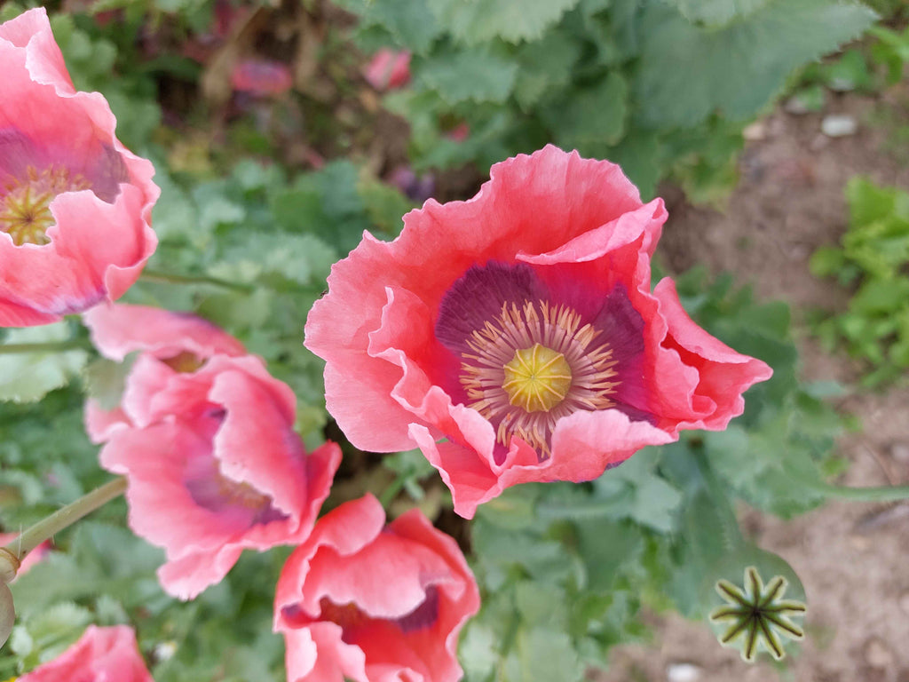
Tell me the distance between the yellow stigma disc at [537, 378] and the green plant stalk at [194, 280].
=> About 104 mm.
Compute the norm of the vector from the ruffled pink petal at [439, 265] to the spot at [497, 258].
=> About 14 mm.
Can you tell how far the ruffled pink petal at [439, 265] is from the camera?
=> About 224 mm.
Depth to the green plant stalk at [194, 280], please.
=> About 277 mm.
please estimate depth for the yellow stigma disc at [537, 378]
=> About 238 mm.
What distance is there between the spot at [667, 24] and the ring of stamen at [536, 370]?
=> About 137 mm.
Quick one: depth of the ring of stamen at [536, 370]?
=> About 239 mm.
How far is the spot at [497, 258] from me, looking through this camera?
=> About 229 mm.
